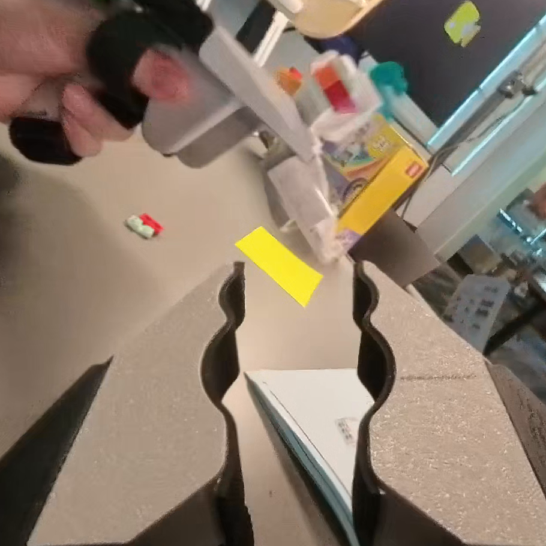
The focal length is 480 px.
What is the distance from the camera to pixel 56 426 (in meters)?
0.082

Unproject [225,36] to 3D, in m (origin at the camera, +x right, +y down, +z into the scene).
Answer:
(-0.019, -0.096, 0.210)

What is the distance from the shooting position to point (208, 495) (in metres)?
0.068

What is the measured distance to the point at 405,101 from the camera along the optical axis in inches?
171.09

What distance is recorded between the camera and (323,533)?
220 millimetres

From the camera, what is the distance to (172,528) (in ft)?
0.212

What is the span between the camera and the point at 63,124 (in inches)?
10.04

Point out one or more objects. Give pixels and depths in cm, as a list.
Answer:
- small white-and-red brick assembly (144, 227): 31.8 cm

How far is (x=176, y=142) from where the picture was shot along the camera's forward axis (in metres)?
0.228

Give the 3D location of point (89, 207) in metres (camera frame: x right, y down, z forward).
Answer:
(-0.109, -0.037, 0.302)

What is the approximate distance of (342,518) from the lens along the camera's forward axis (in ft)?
0.726
